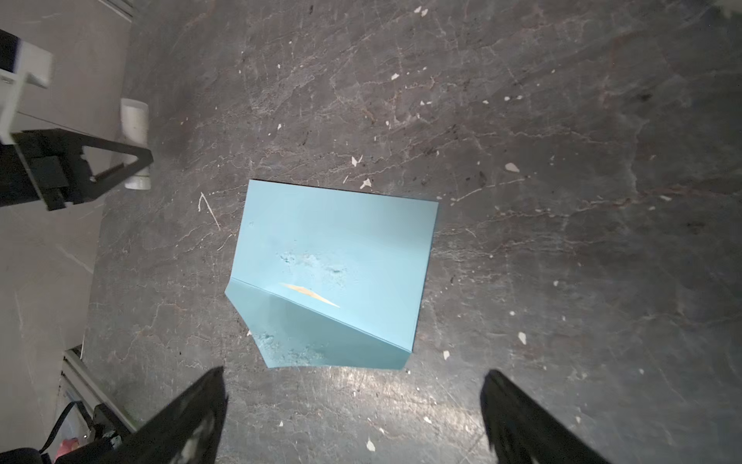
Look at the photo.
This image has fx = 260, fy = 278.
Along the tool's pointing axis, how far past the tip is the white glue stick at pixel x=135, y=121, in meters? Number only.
0.279

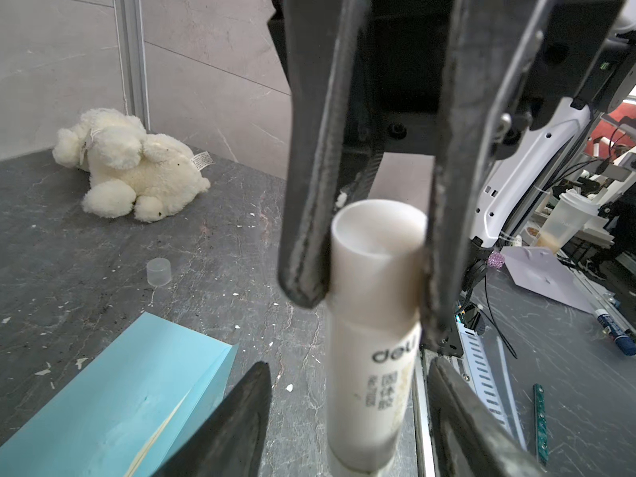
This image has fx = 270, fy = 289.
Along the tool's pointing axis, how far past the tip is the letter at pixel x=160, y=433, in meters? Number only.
0.074

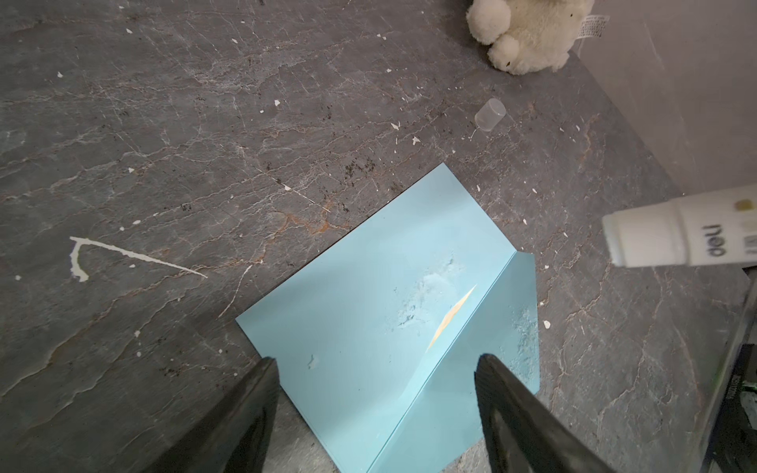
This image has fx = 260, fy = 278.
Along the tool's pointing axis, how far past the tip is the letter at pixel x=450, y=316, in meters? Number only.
0.092

